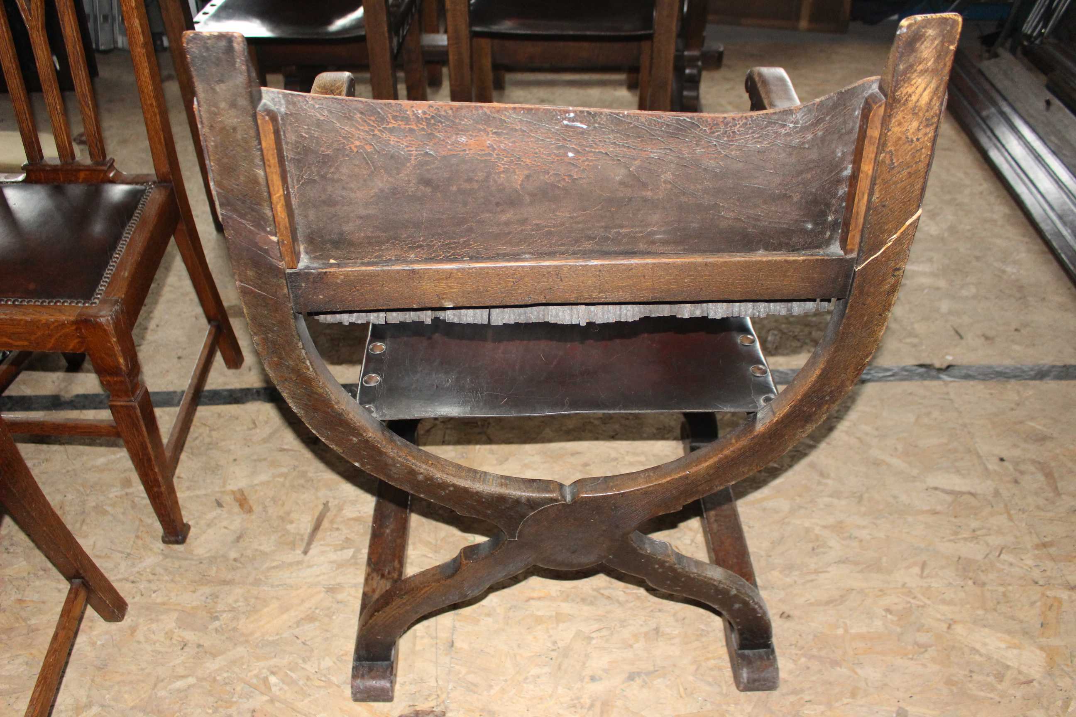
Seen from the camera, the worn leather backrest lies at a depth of 4.4 feet.
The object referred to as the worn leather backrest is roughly 1.7 feet long.
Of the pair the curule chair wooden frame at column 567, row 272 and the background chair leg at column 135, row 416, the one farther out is the background chair leg.
